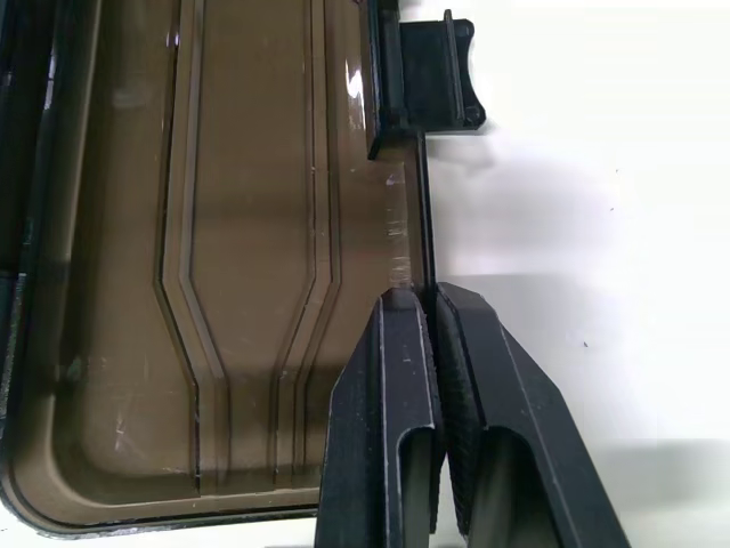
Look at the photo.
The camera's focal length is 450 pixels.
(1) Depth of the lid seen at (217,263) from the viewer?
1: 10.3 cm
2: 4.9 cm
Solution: 1
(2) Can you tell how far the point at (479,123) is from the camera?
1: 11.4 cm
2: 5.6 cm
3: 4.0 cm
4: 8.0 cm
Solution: 1
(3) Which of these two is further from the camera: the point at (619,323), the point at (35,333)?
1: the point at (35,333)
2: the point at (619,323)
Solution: 2
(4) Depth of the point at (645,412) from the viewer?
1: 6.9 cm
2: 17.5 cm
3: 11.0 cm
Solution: 3
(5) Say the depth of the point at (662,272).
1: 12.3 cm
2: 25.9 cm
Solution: 1
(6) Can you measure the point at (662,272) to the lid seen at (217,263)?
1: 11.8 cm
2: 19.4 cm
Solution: 1
